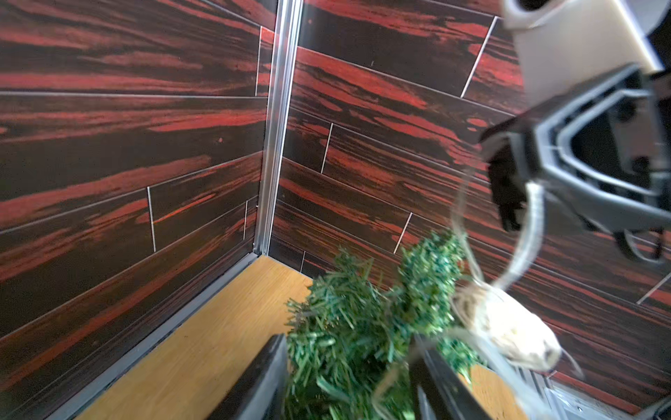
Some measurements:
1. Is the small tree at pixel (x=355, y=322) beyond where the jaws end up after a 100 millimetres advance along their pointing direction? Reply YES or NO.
NO
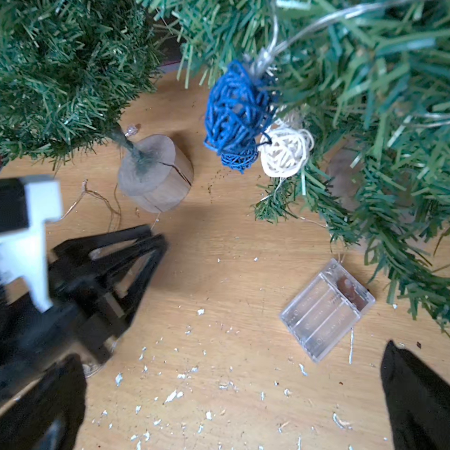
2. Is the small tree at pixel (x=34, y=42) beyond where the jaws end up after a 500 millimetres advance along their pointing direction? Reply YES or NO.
NO
